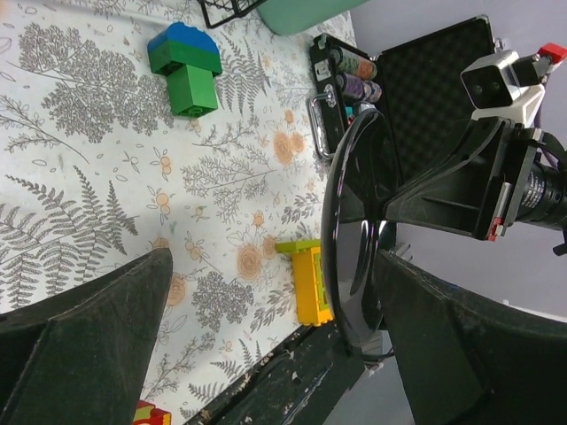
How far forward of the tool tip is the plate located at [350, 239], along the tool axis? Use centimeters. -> 6.4 cm
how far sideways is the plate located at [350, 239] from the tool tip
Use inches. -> right 2.1 in
